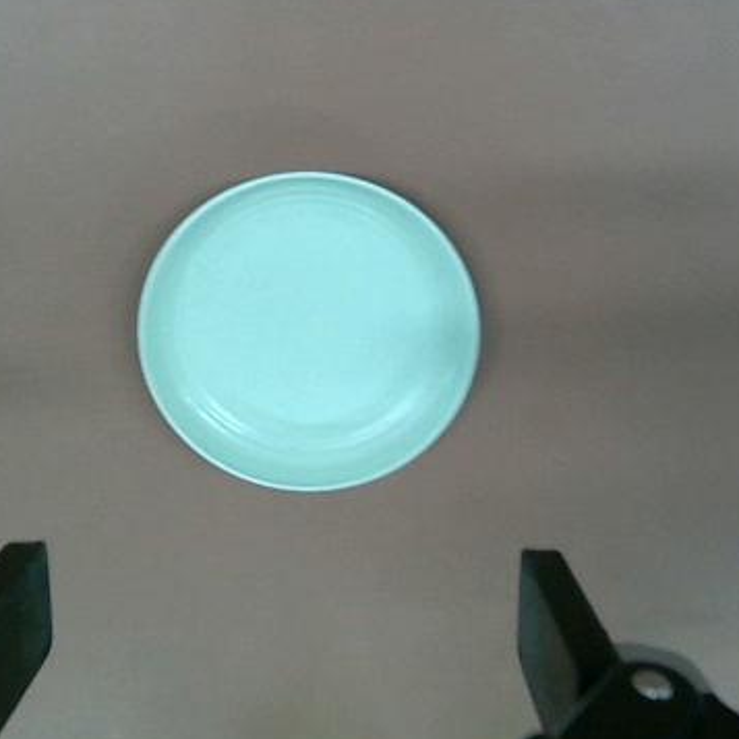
### Determine how far the end effector tips are from the round pale mint-green plate at (309, 332). Report lengths in inches. Just the number.
12.8

